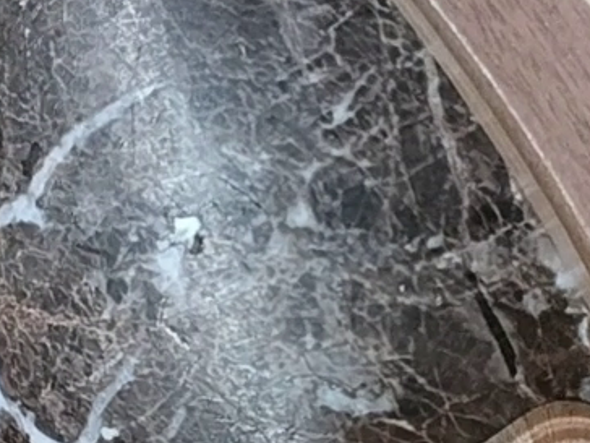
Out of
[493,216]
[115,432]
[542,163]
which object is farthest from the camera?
[115,432]

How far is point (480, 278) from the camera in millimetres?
97

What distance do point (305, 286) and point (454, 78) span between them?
4.8 centimetres

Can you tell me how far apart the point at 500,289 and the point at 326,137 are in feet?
0.141

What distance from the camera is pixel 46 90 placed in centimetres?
12.5

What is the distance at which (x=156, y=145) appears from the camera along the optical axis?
116 mm

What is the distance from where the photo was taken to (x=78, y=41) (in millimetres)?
121

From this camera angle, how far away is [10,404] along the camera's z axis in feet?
0.436

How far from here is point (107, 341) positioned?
0.121 metres

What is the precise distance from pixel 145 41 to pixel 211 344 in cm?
6.7

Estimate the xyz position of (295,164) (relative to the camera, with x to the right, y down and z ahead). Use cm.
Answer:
(0.0, -1.1, 10.7)

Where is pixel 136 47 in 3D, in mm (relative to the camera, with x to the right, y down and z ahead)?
(-35, -39, 117)

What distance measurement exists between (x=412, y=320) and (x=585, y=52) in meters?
0.057

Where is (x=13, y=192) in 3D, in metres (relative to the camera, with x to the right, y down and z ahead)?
(-0.071, -0.009, 0.129)

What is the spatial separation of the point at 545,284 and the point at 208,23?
0.084m

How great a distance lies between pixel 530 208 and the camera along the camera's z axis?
0.309 ft

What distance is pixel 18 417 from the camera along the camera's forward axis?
0.132 meters

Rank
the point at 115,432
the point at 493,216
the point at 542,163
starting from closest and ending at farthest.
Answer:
the point at 542,163
the point at 493,216
the point at 115,432

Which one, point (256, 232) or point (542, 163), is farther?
point (256, 232)

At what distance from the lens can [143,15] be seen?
0.116m

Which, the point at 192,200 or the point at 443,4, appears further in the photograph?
the point at 192,200
